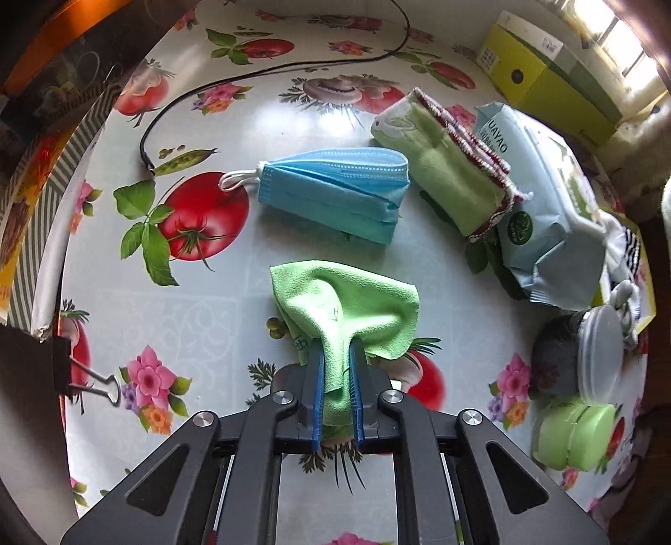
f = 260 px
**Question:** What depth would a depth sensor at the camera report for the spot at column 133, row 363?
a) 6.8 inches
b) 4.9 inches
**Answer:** b

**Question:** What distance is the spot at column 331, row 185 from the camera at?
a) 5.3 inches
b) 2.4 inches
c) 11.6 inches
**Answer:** a

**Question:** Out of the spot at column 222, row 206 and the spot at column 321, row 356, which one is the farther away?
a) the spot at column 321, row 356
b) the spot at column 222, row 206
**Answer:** b

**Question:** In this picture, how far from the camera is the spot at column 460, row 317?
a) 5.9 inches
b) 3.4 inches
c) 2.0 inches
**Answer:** a

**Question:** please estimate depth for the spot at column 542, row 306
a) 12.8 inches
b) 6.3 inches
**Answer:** b

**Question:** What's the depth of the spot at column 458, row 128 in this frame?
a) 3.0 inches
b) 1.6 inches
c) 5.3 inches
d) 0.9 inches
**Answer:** c

